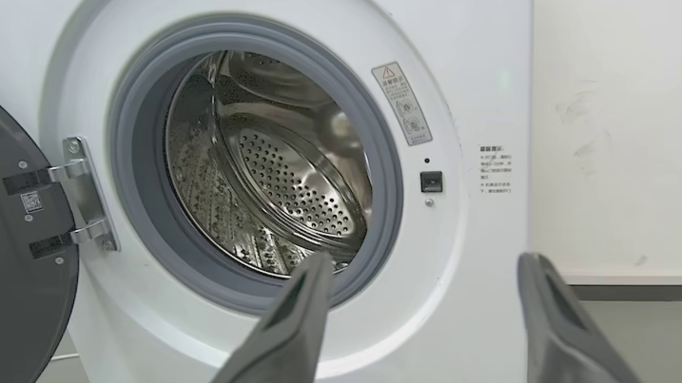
What is the direct line distance between the spot at pixel column 263, row 187 and the spot at pixel column 373, row 151? (Unit: mm) Answer in JSON. -> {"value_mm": 505}
how far away is the spot at pixel column 263, row 187 from the camera in this shot
(Unit: mm) Answer in JSON. -> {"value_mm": 949}
Tell me the distance from the camera to the spot at pixel column 573, row 158. (Unit: mm) Answer in JSON. -> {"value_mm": 959}
In three-dimensional space, how far apart are the spot at pixel column 573, row 158 and the spot at pixel column 87, row 270? (Unit: mm) Answer in JSON. -> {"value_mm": 891}
Camera distance of the spot at pixel column 87, row 270? (Unit: mm) Answer in JSON. -> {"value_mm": 636}
Need depth of the spot at pixel column 128, row 77 from the camera. (Unit: mm) Answer in JSON. -> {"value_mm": 547}
how far the spot at pixel column 128, row 77 from the spot at pixel column 189, row 213
(Unit: mm) Answer in JSON. -> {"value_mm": 199}
What's the camera depth reading for the spot at pixel column 153, row 220? (Unit: mm) Answer in JSON. -> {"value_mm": 609}
